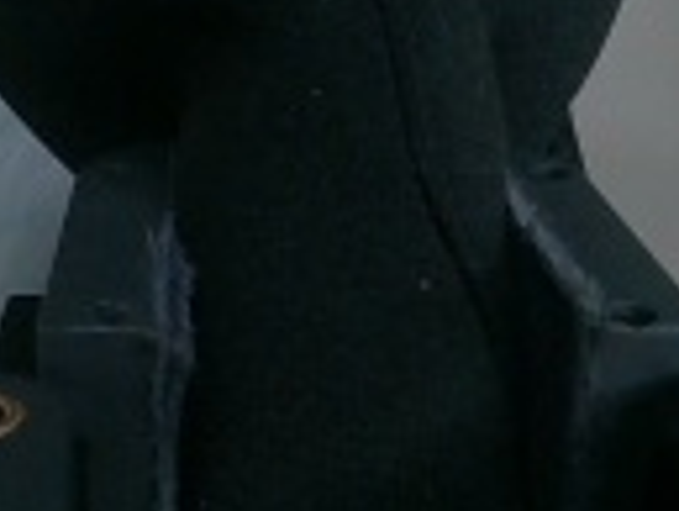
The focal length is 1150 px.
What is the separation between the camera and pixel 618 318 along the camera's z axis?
82mm

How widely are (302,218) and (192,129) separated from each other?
0.47 inches

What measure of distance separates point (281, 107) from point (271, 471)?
1.11 inches

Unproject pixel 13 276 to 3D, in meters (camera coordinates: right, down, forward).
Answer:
(-0.077, 0.005, 0.265)

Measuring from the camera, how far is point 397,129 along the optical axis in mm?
90

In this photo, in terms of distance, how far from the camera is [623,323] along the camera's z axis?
8.2 centimetres

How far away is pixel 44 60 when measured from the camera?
0.335 feet

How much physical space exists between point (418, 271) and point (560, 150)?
2.3 centimetres

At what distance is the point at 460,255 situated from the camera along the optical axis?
0.089 meters

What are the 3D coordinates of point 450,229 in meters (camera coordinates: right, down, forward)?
(0.008, -0.002, 0.089)

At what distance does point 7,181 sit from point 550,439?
212 millimetres

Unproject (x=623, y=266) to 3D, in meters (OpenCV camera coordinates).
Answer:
(0.021, 0.001, 0.087)

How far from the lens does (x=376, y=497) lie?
0.277ft

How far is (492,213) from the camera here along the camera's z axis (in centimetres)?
9.1

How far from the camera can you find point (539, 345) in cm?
8.6

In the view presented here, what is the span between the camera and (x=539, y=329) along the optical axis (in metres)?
0.086
